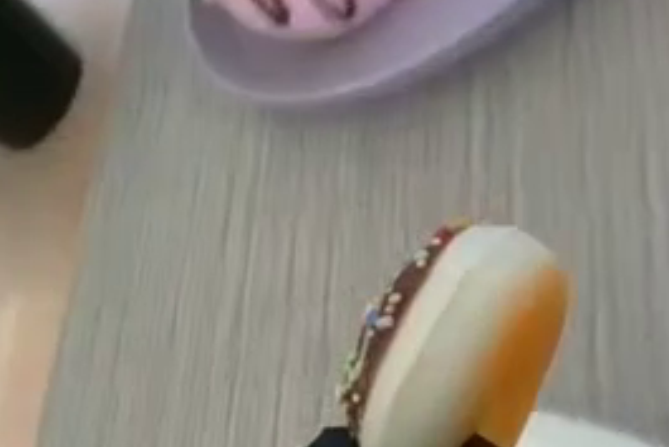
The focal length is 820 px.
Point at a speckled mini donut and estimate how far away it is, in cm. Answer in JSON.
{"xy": [460, 334], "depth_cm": 9.5}
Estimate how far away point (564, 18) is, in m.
0.238
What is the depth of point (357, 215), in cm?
25.9
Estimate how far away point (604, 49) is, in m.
0.225
